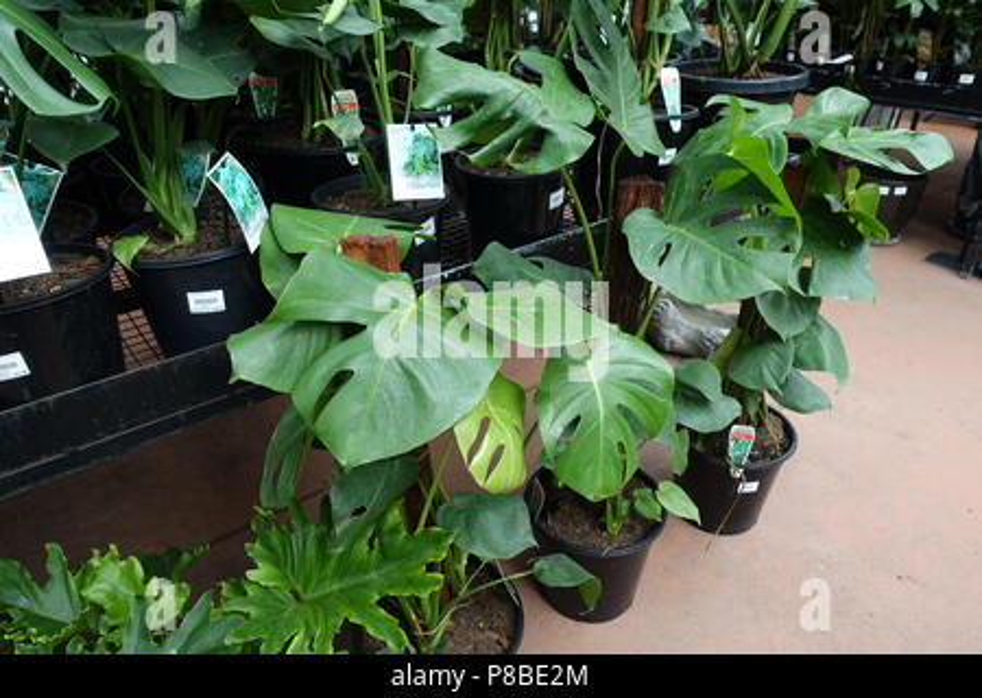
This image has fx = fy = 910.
Ignore everything else; how wide is the black plant pot rim at (581,548)? No need to be exact.
Answer: around 26 centimeters
i need the depth for the black plant pot rim at (581,548)
No need to be exact.
Answer: around 180 centimeters
